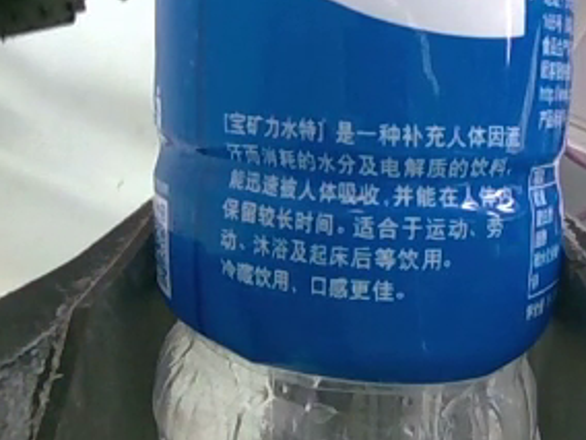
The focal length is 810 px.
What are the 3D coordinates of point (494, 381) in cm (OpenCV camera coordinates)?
(2.6, 2.1, 10.7)

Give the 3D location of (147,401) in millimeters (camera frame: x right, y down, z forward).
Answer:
(-21, 26, 122)

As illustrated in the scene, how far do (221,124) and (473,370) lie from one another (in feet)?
0.145

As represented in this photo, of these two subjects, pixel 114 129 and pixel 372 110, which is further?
pixel 114 129

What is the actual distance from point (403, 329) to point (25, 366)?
4.2 centimetres

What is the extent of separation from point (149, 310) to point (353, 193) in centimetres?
4.1

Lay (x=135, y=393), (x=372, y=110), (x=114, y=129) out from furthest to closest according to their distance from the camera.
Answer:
(x=114, y=129) > (x=135, y=393) > (x=372, y=110)

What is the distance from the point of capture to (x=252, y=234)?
0.330 ft

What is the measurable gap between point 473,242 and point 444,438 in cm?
2.8

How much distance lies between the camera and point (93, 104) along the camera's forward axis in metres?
0.677

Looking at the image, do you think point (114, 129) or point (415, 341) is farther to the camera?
point (114, 129)

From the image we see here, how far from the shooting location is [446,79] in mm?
92

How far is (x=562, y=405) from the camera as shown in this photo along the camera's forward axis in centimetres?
11.4

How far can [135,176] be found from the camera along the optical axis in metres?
0.641

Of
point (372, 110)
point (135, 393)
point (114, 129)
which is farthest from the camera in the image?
point (114, 129)

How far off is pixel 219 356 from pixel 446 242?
3.3 cm

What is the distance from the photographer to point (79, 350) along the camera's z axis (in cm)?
9.3

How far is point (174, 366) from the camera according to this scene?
0.384 ft

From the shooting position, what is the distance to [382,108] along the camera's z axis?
0.092m

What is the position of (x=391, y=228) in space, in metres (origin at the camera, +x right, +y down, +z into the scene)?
(0.012, 0.001, 0.095)

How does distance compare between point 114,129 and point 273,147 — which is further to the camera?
point 114,129

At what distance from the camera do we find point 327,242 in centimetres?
9.7

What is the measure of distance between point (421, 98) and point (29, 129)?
0.594m
